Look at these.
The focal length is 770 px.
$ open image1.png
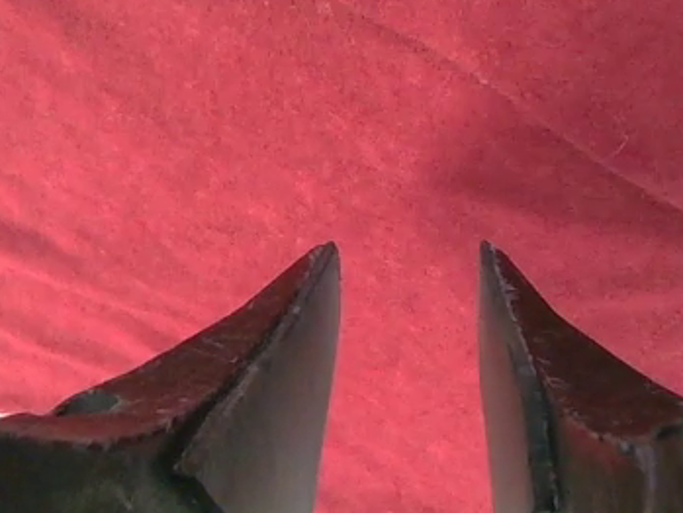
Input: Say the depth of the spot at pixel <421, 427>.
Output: The depth is 9.4 inches.
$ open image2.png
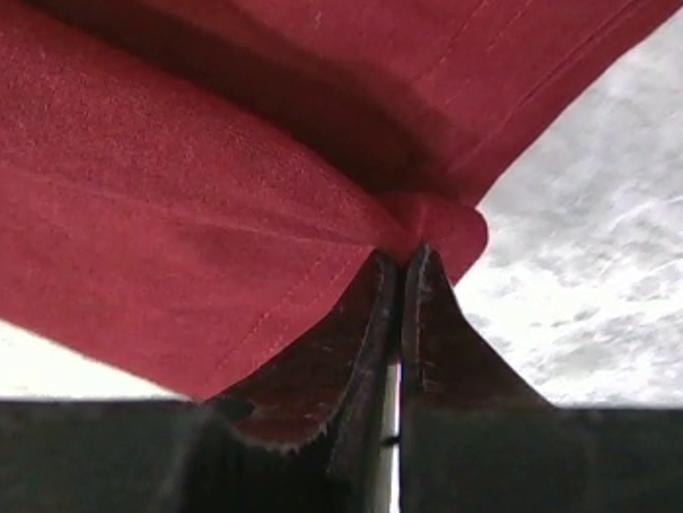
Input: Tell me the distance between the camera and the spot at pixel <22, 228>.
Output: It's roughly 7.2 inches from the lens.
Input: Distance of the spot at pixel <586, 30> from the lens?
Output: That's 5.6 inches.
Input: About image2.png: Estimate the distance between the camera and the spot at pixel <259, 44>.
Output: Roughly 5.8 inches from the viewpoint.
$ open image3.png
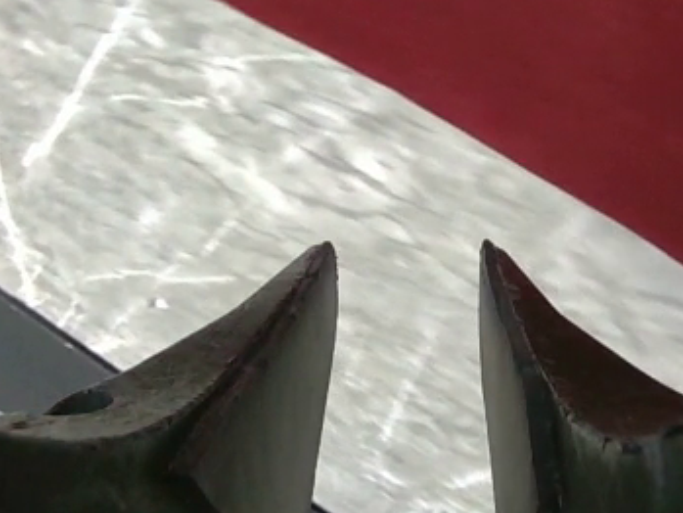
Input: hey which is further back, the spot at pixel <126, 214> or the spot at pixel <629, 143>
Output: The spot at pixel <126, 214> is further away.
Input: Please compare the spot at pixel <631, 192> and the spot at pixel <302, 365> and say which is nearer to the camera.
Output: I'd say the spot at pixel <302, 365>.
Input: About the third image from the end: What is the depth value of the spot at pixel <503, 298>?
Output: That's 4.4 inches.
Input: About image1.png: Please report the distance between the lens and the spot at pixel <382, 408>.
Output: Roughly 9.4 inches.
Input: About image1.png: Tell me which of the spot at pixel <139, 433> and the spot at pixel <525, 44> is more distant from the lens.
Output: The spot at pixel <525, 44> is the farther one.
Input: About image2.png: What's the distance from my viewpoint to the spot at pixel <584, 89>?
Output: It's 6.0 inches away.
